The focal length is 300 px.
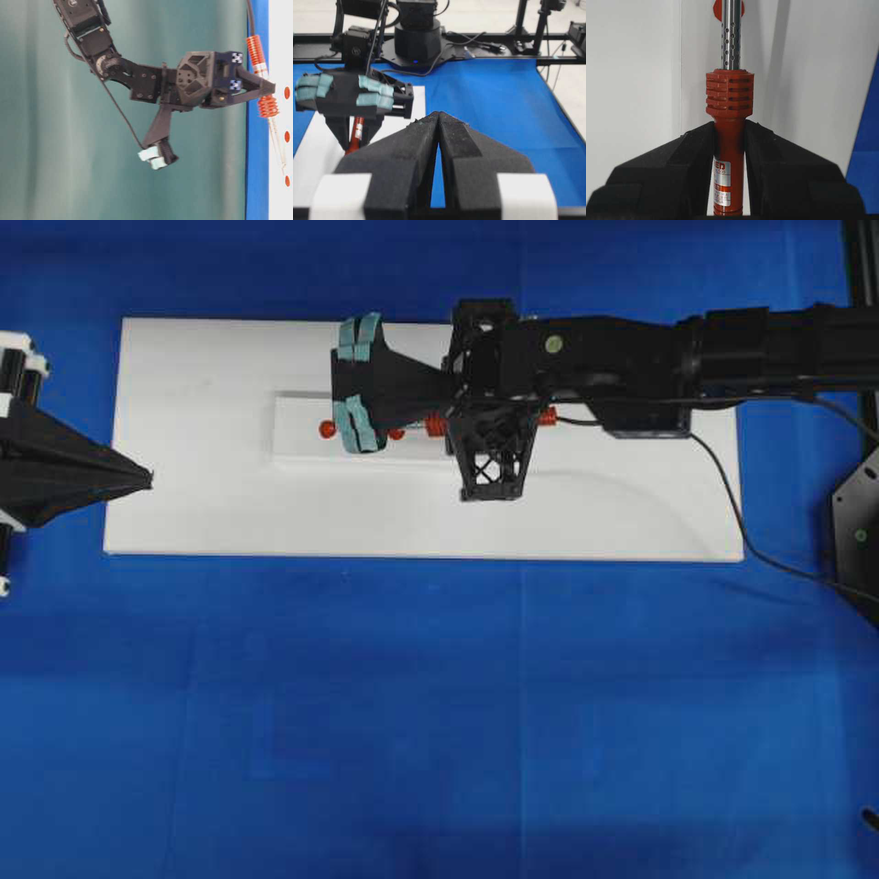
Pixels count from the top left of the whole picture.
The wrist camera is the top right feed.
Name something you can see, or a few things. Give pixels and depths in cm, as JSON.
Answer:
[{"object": "soldering iron", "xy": [728, 114], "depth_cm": 14.8}]

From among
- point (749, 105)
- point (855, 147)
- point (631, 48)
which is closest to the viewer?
point (749, 105)

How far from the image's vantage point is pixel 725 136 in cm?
15.4

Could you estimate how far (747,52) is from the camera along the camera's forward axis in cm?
20.4

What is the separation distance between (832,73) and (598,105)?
0.566ft

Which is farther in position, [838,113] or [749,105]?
[838,113]

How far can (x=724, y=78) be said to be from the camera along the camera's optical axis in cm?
14.5

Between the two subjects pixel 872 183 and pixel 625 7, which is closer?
pixel 625 7

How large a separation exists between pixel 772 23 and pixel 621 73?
107mm

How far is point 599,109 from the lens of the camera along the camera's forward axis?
8.29 inches

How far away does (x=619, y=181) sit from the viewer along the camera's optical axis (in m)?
0.08

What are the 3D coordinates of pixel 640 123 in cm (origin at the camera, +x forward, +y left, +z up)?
(22.0, 6.7, -0.6)

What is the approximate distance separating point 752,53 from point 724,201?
102 mm

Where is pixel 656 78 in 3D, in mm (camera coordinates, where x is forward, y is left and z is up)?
(205, 51, 25)

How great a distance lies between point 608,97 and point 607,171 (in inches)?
2.45

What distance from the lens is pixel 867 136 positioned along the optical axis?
25.6cm

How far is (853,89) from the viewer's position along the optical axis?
0.23 m

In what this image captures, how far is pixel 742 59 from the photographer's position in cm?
20.4
